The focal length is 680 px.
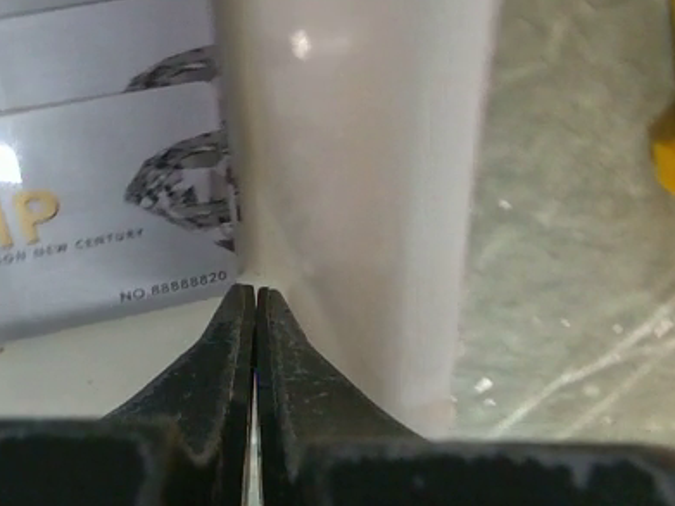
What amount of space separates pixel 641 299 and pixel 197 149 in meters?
0.160

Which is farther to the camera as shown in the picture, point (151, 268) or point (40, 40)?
point (151, 268)

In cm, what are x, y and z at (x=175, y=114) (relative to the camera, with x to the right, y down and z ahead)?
(-3.6, -3.1, 14.5)

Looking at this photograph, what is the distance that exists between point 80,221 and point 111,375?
0.150 ft

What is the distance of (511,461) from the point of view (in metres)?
0.035

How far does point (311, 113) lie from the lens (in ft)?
0.539

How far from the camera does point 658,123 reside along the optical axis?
19.0 cm

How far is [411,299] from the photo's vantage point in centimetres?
19.3

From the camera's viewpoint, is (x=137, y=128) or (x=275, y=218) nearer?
(x=137, y=128)

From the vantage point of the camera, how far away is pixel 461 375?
22.8cm

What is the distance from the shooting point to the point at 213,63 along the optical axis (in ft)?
0.474

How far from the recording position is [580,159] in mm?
189

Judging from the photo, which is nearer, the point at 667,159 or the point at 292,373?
the point at 292,373

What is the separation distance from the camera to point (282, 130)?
16.5 centimetres

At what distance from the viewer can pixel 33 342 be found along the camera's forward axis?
0.529 ft

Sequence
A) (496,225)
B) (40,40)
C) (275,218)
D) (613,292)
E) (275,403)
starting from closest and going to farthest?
(275,403) < (40,40) < (275,218) < (496,225) < (613,292)

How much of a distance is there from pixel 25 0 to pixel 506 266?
0.480 ft

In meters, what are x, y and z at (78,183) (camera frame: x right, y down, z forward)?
(-0.057, -0.015, 0.144)

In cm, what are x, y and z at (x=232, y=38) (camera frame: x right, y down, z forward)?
(-2.4, -4.9, 15.2)

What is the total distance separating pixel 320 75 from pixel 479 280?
0.080 meters

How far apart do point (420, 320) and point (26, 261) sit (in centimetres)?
10.7

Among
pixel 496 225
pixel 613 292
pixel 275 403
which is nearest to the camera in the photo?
pixel 275 403

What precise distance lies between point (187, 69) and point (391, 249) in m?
0.073
